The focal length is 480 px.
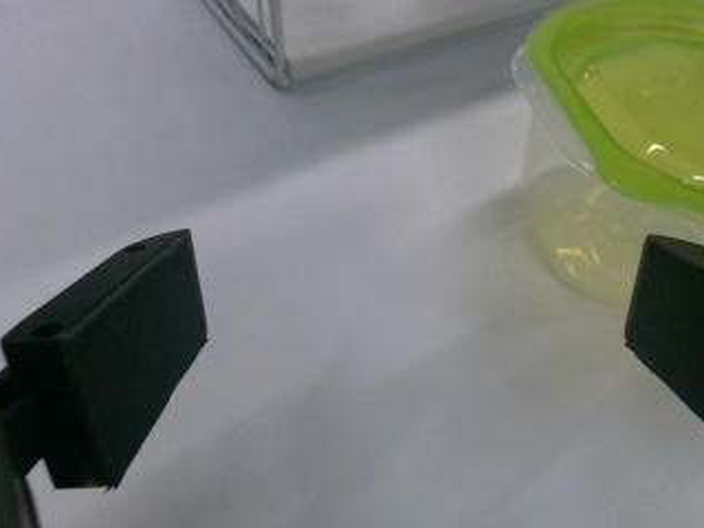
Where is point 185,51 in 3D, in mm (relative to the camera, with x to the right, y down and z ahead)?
(-77, -99, 227)

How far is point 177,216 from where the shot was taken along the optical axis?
0.563 feet

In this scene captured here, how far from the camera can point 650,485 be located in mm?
122

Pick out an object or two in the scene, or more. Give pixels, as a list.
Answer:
- green-lidded tub (676, 141)

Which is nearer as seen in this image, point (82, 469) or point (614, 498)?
point (82, 469)

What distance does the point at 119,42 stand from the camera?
0.753 ft

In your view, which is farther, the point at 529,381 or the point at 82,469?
the point at 529,381

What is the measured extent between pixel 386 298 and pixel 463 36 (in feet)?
0.52

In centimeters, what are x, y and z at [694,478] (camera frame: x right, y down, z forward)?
(9.3, 5.9, 12.3)

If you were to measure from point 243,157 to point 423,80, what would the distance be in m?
0.09

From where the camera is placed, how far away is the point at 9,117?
198 millimetres

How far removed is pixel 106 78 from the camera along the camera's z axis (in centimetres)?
21.5

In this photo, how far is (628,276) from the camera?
16.1 centimetres

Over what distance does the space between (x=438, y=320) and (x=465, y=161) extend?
0.07 meters

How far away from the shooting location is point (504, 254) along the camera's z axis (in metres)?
0.17

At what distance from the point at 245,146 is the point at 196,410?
0.345 ft

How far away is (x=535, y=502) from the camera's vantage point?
0.12 meters

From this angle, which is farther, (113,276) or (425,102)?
(425,102)
